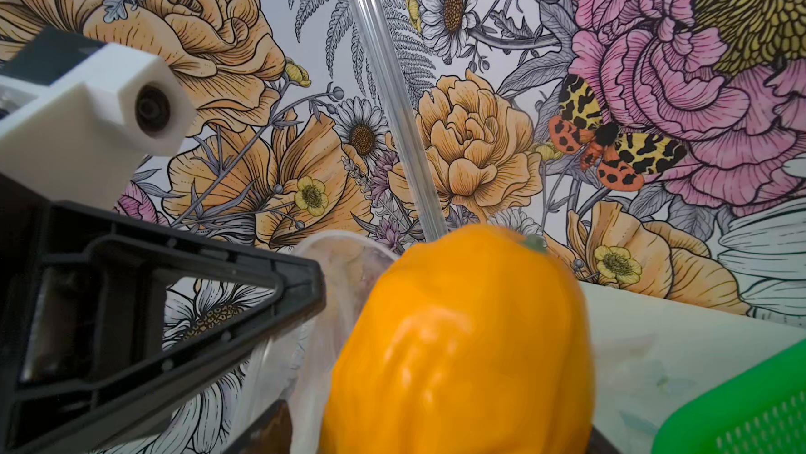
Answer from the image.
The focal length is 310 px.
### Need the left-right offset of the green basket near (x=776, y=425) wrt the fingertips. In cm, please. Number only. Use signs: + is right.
+24.4

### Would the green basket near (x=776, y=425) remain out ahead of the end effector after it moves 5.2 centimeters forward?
Yes

